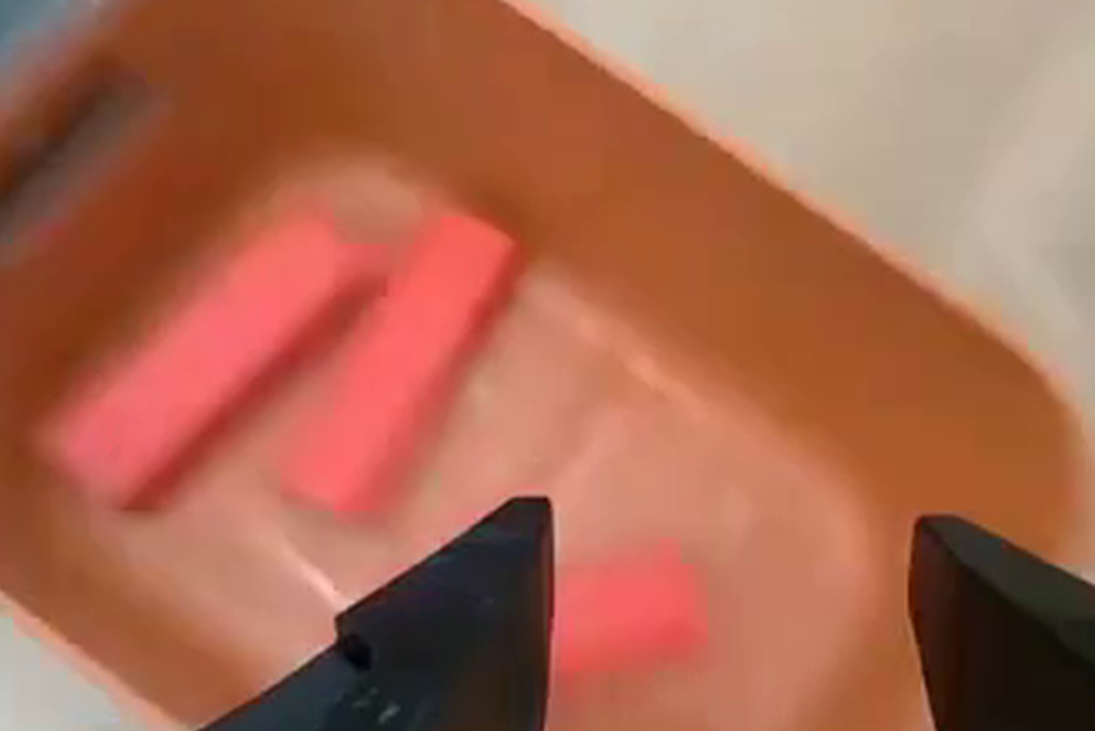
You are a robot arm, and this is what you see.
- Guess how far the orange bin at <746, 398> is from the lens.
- ~26.4 centimetres
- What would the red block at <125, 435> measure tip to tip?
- ~7.7 centimetres
